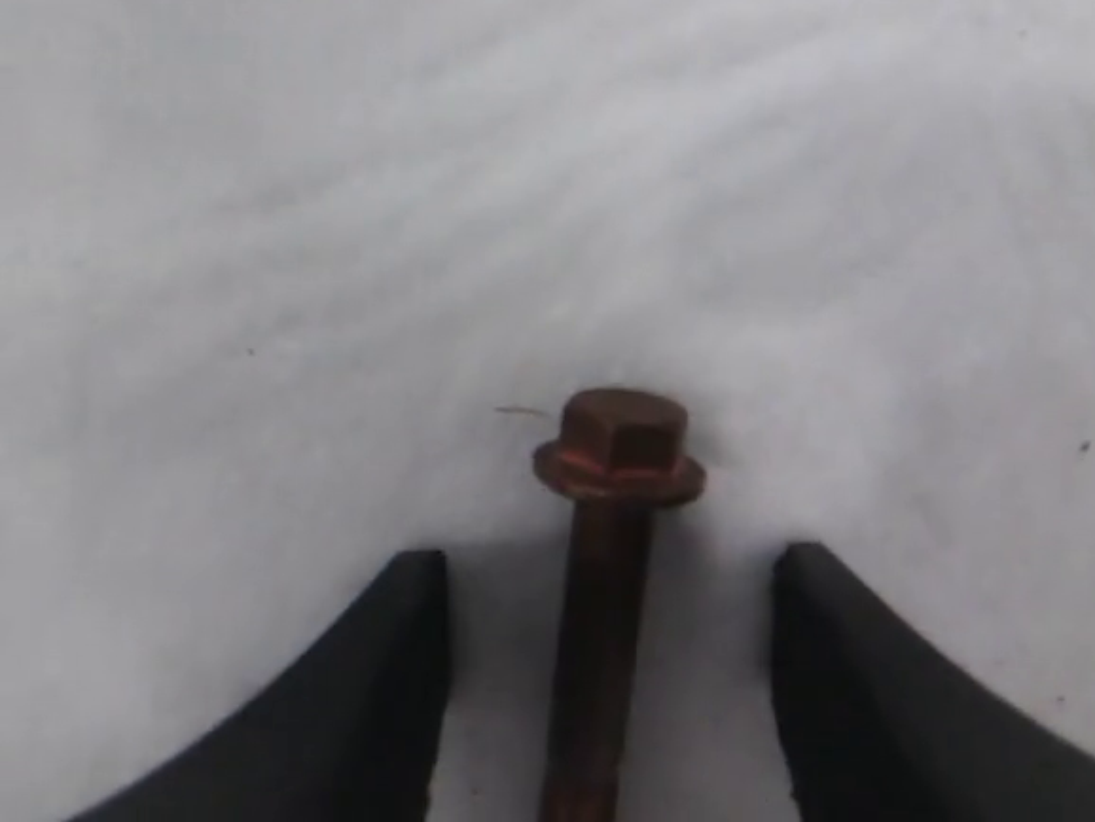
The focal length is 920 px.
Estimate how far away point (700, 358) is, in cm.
11.1
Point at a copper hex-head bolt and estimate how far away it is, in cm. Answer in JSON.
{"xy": [616, 461], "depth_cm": 10.1}
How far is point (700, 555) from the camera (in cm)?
11.6
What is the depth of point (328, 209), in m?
0.106
